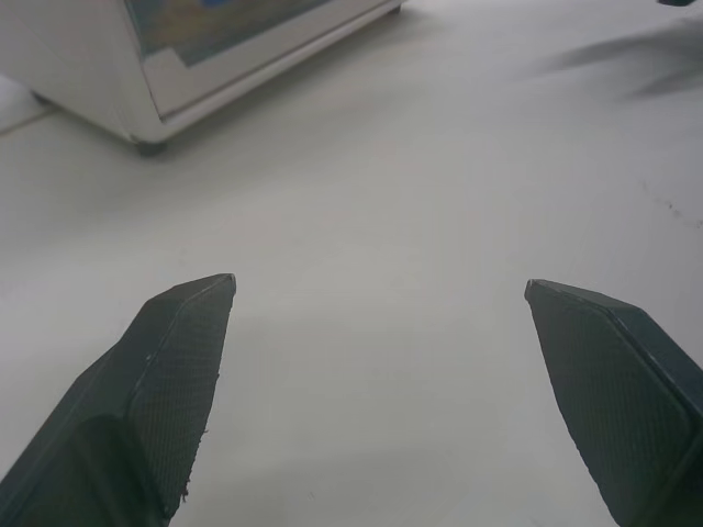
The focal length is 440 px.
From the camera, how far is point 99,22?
0.196 meters

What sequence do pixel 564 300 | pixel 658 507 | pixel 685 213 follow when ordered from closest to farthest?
pixel 658 507 → pixel 564 300 → pixel 685 213

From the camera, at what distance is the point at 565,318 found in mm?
86

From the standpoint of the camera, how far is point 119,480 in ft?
0.197

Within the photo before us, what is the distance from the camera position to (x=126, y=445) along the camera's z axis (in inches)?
2.30

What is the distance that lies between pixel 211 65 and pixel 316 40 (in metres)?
0.097

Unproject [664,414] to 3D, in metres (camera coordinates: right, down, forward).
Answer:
(0.044, 0.021, 0.060)

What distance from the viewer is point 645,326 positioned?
7.0 centimetres

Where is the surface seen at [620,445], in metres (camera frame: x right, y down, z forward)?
(0.043, 0.029, 0.068)

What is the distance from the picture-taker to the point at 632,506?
0.066 metres

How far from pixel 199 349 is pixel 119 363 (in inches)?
0.69

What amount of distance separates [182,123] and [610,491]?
0.257 meters

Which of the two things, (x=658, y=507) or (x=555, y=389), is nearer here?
(x=658, y=507)

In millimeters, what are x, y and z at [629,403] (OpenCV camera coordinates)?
(43, 22, 66)

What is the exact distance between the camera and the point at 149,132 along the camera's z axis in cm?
24.0

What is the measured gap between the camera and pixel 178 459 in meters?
0.069

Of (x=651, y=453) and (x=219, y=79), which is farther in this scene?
(x=219, y=79)

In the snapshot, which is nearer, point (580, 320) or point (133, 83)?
point (580, 320)

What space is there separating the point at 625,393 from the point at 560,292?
25mm

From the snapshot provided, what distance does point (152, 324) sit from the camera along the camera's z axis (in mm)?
69

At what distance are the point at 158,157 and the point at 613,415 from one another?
27.4 centimetres

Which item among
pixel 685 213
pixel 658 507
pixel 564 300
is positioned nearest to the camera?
pixel 658 507

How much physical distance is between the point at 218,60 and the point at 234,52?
0.014m
